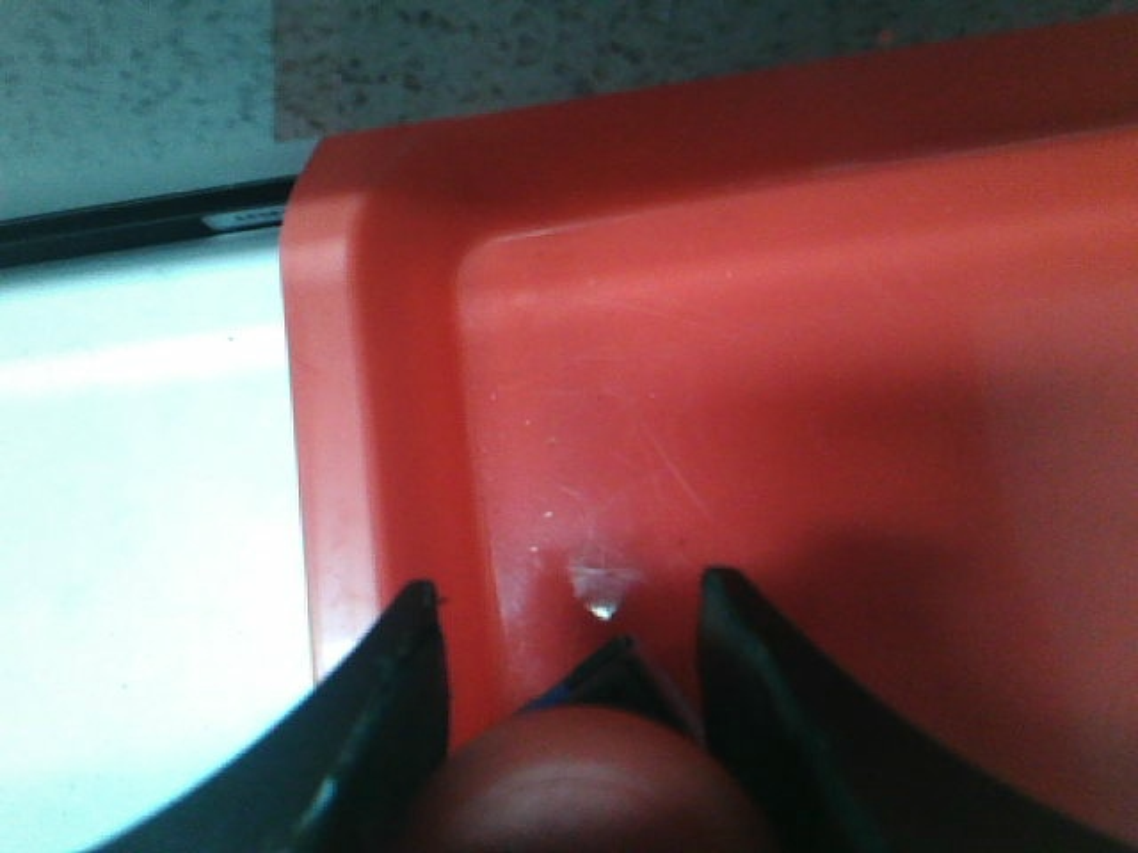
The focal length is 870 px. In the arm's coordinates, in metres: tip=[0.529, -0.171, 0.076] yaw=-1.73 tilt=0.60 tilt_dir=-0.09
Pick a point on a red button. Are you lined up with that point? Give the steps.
Red button: pixel (587, 782)
Going straight down, the gripper lands at: (596, 639)
Gap right in the image ≈ 0.002 m
Gap up in the image ≈ -0.012 m
Image right, in the arm's axes = (cos(yaw), sin(yaw)) = (cos(-1.73), sin(-1.73)) = (-0.159, -0.987)
Image up, in the arm's axes = (-sin(yaw), cos(yaw)) = (0.987, -0.159)
Move = gap right × image right + gap up × image up = 0.002 × (-0.159, -0.987) + (-0.012) × (0.987, -0.159) = (-0.012, 0.000) m
New position = tip + move = (0.529, -0.171) + (-0.012, 0.000) = (0.517, -0.171) m
Distance to move = √((-0.012)² + 0.000²) = 0.012 m
Lined up (within 0.02 m)? 0.012 < 0.02, so yes
